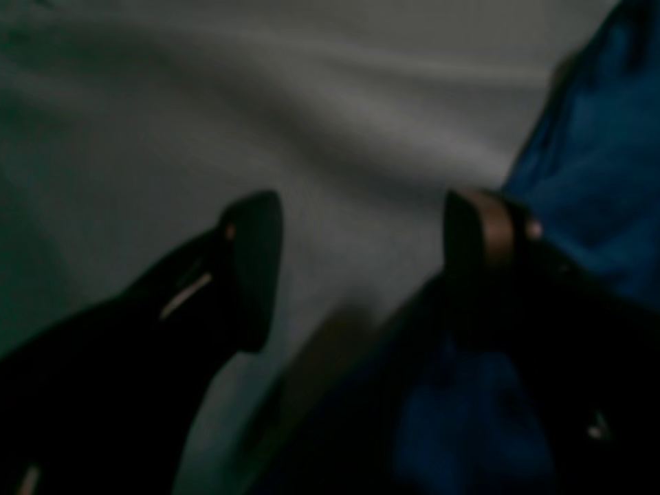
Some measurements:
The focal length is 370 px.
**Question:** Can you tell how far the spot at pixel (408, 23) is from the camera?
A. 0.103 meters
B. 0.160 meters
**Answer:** B

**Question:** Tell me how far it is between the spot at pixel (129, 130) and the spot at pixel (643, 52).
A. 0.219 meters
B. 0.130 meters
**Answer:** A

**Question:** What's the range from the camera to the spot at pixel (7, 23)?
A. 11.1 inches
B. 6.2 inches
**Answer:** B

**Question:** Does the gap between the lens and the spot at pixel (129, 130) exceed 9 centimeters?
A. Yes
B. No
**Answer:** A

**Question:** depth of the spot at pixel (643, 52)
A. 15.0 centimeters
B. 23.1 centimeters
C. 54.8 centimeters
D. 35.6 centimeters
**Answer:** A

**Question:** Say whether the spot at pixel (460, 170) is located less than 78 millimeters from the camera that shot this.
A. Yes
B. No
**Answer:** B

